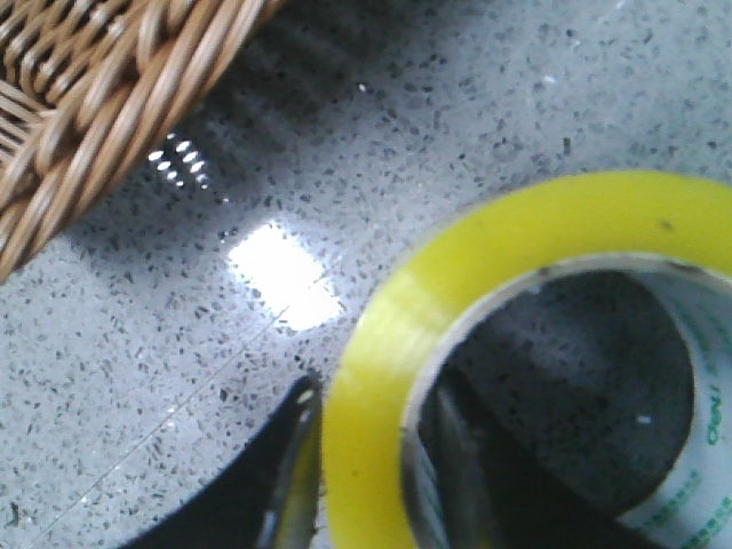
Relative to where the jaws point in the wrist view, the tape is 1.6 inches up.
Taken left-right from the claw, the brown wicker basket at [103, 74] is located 1.7 inches left.
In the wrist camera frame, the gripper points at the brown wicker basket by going up.
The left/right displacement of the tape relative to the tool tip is 2.0 inches right.
